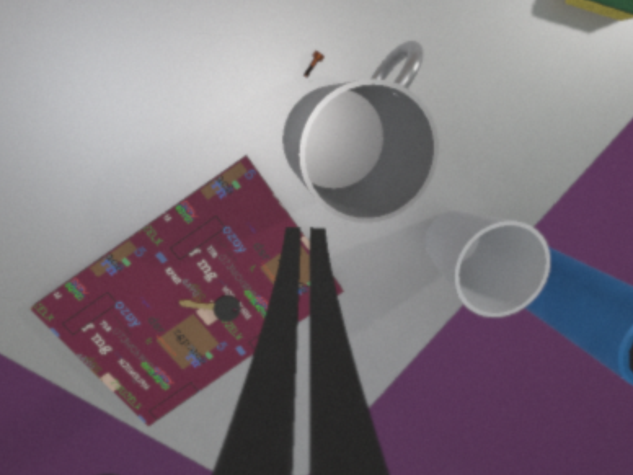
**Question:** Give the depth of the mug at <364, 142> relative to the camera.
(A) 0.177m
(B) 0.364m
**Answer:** B

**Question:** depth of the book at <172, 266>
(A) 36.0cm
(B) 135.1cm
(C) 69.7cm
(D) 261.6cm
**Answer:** A

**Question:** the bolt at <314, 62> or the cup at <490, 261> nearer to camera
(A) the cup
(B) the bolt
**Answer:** B

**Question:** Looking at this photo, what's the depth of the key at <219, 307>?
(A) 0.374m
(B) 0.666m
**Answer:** A

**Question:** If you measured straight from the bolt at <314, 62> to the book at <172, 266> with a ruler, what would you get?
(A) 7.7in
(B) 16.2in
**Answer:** A

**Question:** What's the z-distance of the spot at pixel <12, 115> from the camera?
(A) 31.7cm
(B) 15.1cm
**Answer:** A

